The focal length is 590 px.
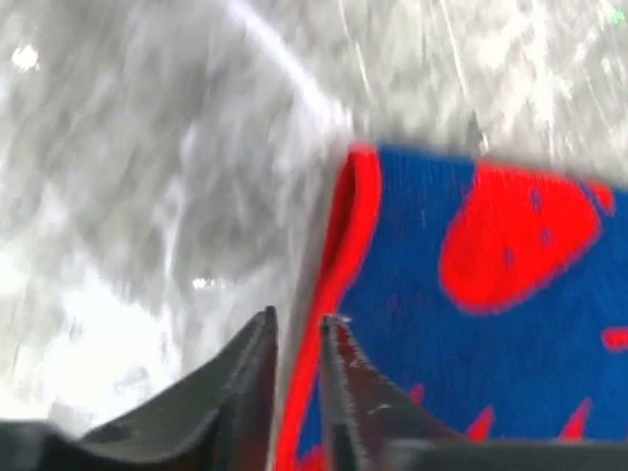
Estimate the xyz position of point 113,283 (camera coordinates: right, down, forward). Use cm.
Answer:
(-5.4, 1.3, 16.1)

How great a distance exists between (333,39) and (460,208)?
63mm

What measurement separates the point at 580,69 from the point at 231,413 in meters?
0.160

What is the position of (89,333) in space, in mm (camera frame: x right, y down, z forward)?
(-62, 27, 163)

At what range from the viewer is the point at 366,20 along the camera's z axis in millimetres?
158

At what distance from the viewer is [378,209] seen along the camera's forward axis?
0.172 m

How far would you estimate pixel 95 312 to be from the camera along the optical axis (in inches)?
6.36

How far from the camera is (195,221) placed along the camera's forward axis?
162mm

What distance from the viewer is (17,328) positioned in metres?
0.156

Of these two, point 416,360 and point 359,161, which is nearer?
point 359,161

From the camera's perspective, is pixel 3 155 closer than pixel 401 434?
No

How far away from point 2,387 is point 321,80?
121 millimetres

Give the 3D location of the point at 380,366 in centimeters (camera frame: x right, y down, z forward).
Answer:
(2.2, 4.3, 19.3)

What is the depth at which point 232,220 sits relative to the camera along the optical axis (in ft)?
0.543

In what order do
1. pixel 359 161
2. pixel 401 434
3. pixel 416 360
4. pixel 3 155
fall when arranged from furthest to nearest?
pixel 416 360 > pixel 359 161 > pixel 3 155 > pixel 401 434

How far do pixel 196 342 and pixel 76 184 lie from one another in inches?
2.26

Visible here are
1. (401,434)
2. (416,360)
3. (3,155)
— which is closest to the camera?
(401,434)

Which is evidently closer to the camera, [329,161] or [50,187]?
[50,187]

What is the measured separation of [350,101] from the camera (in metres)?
0.165

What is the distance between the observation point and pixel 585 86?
188mm

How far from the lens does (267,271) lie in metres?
0.174

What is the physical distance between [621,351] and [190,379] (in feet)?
0.650

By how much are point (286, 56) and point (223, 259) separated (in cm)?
5.8
